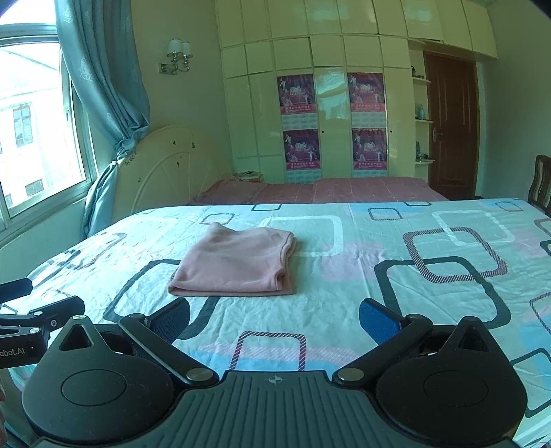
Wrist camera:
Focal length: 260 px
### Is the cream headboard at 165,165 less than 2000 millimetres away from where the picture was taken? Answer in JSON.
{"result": true}

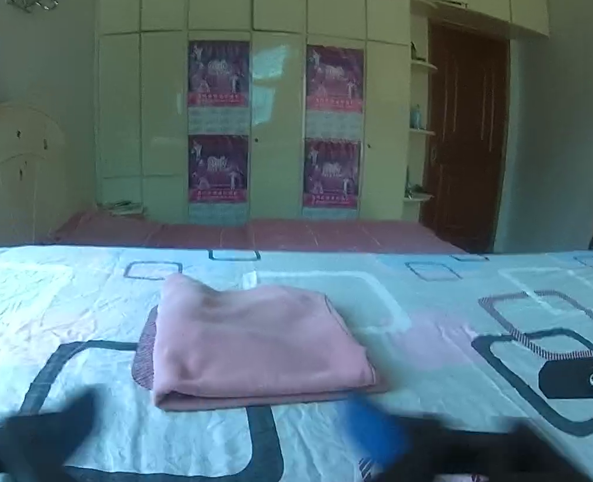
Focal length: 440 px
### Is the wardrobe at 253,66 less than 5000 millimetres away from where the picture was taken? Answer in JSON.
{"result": true}

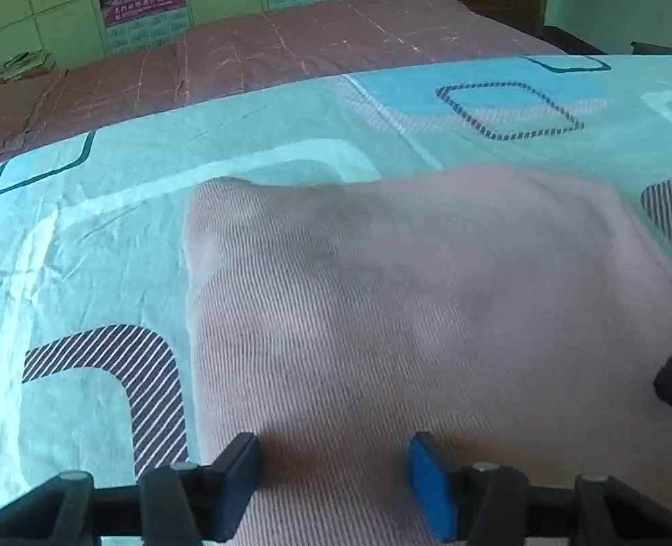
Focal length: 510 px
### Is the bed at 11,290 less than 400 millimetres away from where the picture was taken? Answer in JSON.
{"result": true}

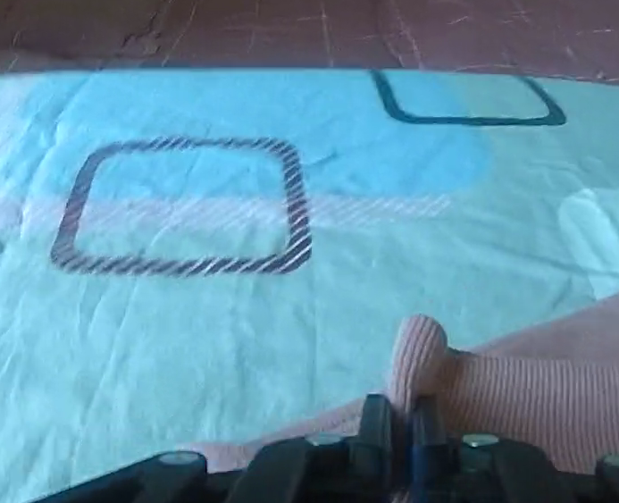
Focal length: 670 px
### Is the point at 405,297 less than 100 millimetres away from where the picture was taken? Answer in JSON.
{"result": false}

